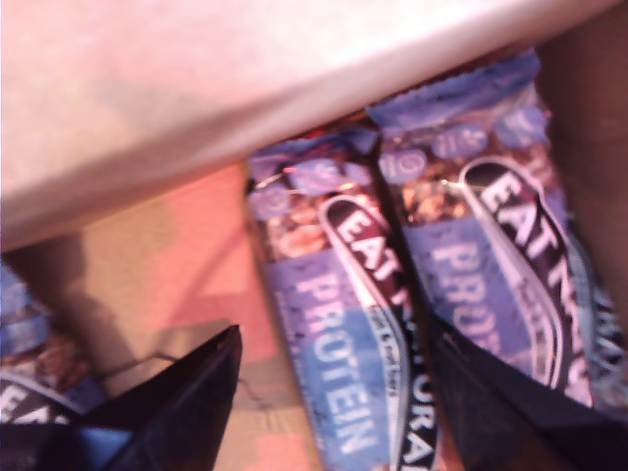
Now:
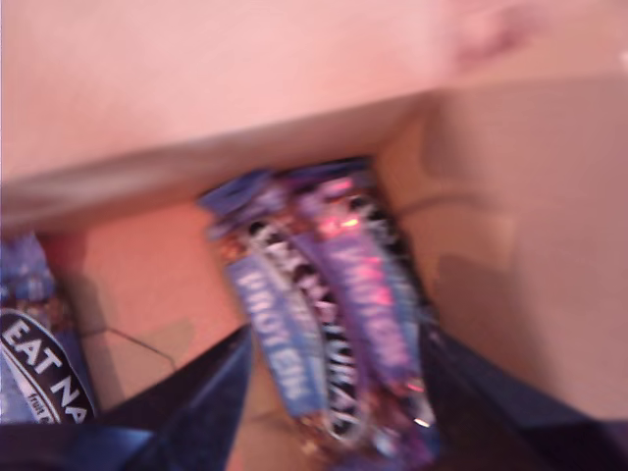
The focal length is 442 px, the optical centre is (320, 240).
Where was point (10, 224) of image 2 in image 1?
out of view
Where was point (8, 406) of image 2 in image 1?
out of view
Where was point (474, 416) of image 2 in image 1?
on the gripper
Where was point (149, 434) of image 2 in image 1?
on the gripper
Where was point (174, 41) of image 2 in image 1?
out of view
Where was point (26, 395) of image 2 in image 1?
out of view
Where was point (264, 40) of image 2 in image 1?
out of view
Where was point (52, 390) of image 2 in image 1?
out of view
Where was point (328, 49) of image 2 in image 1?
out of view
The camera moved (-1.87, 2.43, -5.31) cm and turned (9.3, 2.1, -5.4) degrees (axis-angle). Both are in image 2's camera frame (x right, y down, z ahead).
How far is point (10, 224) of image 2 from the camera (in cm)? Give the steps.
In image 1: out of view, so can't triangulate
Depth by eye: about 13.4 cm
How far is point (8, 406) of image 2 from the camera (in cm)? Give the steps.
In image 1: out of view, so can't triangulate
Depth by eye: about 14.8 cm
